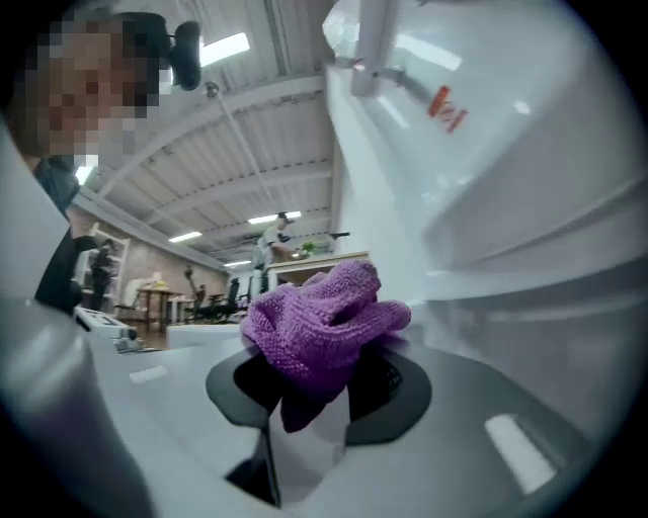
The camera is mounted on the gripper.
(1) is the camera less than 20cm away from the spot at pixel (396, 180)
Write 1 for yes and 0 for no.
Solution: 1
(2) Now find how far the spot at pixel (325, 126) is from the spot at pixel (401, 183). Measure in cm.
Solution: 222.7
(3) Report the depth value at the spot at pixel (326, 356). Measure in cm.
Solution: 6.5
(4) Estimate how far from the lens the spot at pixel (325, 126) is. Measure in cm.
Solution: 167.4
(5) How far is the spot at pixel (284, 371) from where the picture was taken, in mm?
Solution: 64
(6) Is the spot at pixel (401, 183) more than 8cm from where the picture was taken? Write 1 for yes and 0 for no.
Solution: 1
